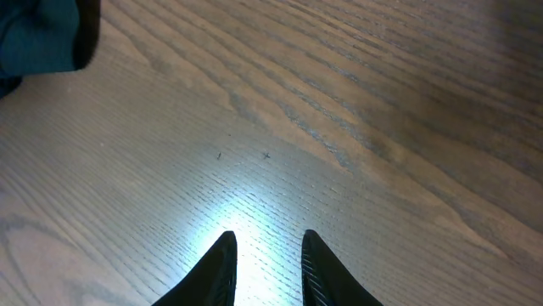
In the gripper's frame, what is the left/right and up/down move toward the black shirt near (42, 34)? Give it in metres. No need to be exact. It's 0.21 m to the left and 0.07 m up in the gripper's frame.
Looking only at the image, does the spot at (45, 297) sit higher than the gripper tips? No.
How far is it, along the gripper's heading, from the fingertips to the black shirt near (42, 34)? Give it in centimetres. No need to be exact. Still 20 cm.
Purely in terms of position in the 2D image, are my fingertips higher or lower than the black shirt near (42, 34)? The fingertips are lower in the 2D image.
